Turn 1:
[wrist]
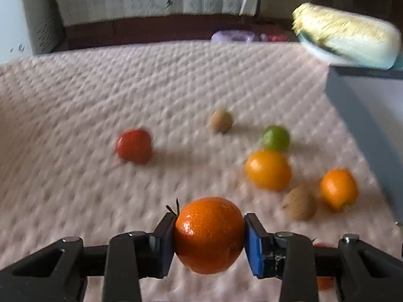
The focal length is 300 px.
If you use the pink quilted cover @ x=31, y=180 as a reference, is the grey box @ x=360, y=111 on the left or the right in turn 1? right
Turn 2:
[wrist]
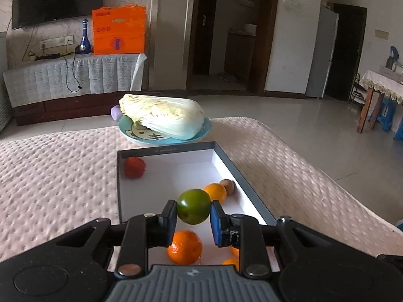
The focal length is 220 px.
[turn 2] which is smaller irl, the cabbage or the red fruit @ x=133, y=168 red fruit
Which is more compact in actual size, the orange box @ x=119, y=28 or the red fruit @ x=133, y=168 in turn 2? red fruit
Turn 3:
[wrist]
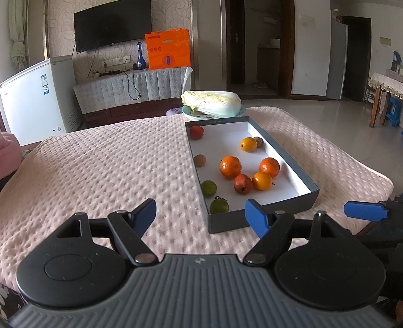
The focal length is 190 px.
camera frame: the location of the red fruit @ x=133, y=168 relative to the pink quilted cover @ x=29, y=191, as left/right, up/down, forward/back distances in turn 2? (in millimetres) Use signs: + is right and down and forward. [+185, -40, +48]
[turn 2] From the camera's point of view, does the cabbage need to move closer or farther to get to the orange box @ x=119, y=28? farther
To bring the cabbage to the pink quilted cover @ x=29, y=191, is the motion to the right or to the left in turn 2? left
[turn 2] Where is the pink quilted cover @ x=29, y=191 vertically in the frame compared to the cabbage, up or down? down
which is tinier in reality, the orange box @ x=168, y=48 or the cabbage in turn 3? cabbage
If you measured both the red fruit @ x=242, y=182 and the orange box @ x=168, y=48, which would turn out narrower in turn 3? red fruit
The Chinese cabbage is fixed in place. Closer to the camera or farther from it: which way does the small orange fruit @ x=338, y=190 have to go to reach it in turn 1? farther
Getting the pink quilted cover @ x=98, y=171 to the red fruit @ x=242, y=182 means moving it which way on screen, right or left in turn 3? right
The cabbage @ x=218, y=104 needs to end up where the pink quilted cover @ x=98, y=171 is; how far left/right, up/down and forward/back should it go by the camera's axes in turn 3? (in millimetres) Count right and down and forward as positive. [-279, +187, -163]
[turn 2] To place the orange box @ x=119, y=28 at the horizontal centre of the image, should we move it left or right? right
